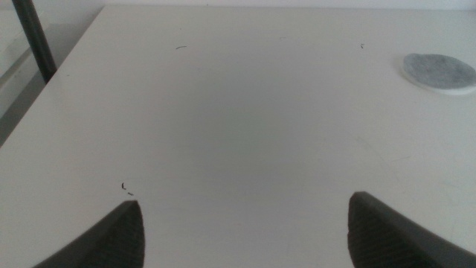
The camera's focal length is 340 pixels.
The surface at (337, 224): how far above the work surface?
Its height is 0.000 metres.

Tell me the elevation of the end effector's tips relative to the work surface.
The tips are 0.114 metres up.

